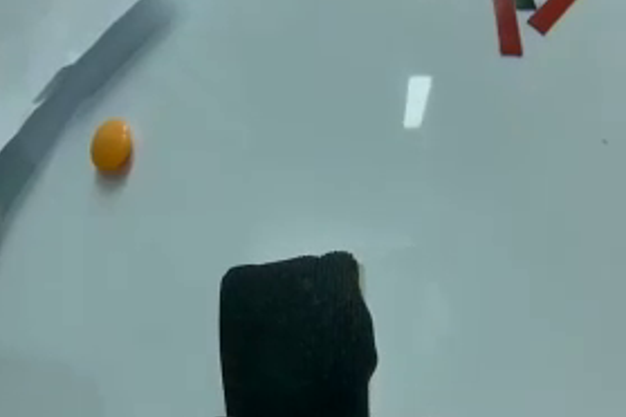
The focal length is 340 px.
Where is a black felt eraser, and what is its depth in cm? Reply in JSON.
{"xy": [297, 328], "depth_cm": 11.0}
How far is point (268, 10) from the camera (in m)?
0.156
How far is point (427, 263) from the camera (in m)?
0.136
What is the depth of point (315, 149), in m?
0.148
